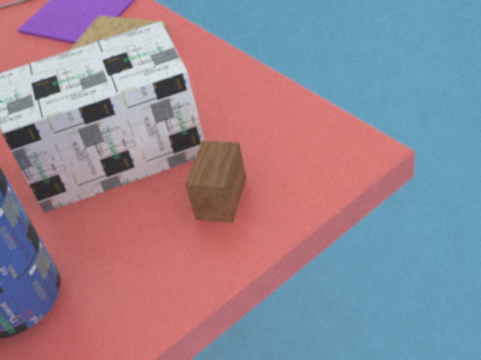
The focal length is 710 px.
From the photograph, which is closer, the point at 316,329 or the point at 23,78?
the point at 23,78

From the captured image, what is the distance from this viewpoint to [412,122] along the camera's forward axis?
1.419m

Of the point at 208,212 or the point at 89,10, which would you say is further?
the point at 89,10

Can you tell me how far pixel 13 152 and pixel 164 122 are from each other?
10.3 centimetres

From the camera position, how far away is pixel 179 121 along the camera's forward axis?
1.639 ft

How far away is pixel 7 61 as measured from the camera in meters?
0.658

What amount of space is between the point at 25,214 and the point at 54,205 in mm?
94

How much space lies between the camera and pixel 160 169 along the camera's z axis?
20.59 inches

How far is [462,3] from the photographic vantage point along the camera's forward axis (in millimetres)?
1674

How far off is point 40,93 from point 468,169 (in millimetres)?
1002

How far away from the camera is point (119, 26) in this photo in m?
0.631

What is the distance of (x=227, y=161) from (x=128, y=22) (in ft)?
0.747

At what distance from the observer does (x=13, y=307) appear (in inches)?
16.53

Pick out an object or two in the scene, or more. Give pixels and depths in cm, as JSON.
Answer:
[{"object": "box", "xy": [100, 115], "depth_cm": 47.3}]

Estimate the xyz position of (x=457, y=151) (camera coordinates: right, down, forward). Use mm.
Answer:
(413, -54, 1346)

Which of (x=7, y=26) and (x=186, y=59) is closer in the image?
(x=186, y=59)

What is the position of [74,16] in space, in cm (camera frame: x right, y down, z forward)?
(-16.3, -16.0, 69.0)

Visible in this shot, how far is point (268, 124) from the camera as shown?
0.544 metres
